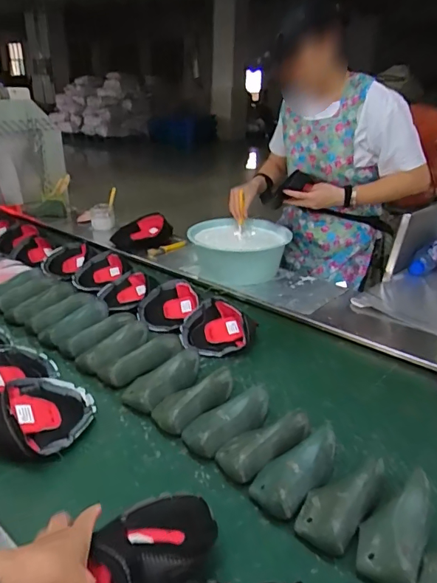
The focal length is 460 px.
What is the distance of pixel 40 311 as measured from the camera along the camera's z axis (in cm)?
113.5

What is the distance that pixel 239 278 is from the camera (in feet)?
4.68

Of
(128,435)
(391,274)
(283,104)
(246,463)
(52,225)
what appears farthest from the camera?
(52,225)

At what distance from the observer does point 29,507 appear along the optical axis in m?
0.66

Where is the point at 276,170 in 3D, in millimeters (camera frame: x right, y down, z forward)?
(209, -438, 1654)

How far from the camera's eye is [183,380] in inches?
35.97

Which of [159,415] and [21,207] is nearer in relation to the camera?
[159,415]

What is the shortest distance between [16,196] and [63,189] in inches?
7.88

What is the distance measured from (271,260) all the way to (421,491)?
85.1 centimetres

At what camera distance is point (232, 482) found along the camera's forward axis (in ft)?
2.37

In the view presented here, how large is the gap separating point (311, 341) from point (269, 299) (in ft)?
0.76

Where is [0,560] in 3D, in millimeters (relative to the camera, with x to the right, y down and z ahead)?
(-175, 216, 368)

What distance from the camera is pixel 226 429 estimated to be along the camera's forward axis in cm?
77.0

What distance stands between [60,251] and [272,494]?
1.13 m

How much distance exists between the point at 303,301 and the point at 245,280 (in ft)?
0.70

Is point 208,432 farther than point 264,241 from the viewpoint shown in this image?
No

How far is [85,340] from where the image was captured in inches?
40.18

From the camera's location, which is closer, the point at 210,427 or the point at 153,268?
the point at 210,427

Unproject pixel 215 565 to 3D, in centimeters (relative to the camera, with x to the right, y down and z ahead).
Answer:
(-0.3, 34.7, 58.1)

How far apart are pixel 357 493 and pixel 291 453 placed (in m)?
0.12

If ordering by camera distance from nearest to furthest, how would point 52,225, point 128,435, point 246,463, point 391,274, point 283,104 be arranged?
point 246,463, point 128,435, point 391,274, point 283,104, point 52,225

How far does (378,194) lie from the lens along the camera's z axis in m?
1.35

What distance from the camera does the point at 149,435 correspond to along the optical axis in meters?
0.81
